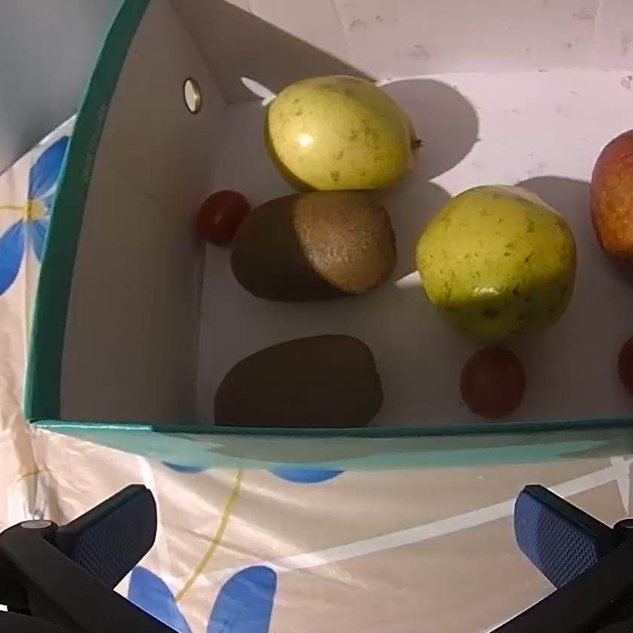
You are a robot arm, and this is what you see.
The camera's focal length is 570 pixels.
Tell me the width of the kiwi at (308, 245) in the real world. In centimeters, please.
4.4
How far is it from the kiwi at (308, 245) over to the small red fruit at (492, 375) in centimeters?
8.7
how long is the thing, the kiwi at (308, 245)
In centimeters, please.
6.8
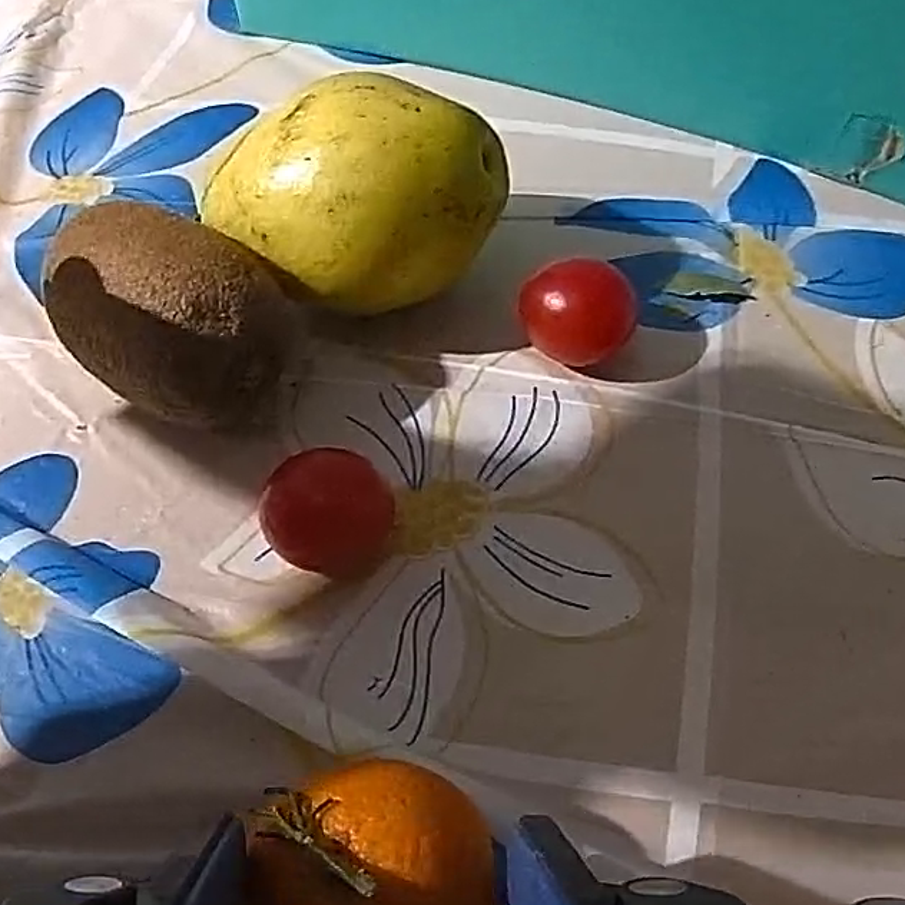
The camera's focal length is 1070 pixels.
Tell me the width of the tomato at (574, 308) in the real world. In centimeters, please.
2.7
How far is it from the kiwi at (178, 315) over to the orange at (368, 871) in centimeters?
13.8
